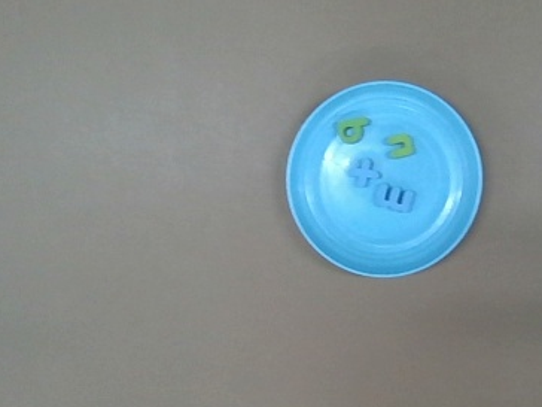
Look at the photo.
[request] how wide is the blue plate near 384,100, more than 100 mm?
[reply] yes
